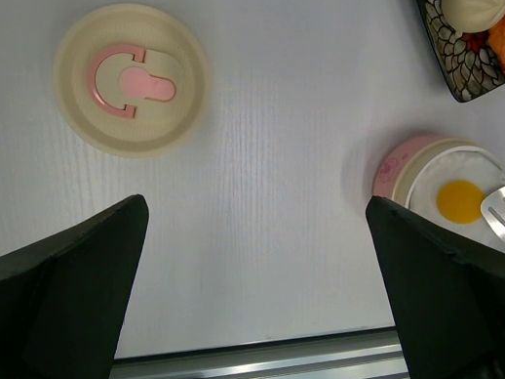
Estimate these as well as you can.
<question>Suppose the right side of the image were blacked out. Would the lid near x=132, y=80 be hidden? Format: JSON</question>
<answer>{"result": "no"}</answer>
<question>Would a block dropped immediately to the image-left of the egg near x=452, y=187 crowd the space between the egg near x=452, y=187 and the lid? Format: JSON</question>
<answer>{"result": "yes"}</answer>
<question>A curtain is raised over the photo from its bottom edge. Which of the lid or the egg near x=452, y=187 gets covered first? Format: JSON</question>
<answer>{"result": "the egg"}</answer>
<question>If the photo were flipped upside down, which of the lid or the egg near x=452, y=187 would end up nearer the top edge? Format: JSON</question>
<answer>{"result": "the egg"}</answer>
